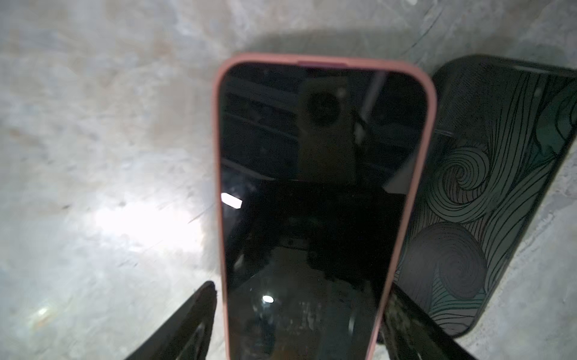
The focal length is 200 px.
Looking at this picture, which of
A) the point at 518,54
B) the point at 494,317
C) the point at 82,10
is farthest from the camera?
the point at 494,317

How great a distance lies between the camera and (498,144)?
91 mm

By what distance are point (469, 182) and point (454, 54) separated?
0.055 meters

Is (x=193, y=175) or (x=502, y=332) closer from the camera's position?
(x=193, y=175)

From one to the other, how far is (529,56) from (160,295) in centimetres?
20.8

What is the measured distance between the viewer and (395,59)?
8.5 cm

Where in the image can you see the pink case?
(265, 58)

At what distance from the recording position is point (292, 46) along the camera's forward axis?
0.079 meters

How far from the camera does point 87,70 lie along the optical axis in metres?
0.073

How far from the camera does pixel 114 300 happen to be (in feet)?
0.336

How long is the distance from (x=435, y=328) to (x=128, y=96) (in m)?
0.132

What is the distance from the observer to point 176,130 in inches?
3.24

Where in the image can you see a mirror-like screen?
(312, 218)

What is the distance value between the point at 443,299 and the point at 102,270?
0.597ft

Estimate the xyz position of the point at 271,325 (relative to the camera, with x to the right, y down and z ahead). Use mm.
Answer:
(-12, 65, 94)

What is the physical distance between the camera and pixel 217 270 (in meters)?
0.105

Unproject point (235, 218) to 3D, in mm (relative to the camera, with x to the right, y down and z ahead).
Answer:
(-24, 16, 81)

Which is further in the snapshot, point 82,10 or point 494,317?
point 494,317

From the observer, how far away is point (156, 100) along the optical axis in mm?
78
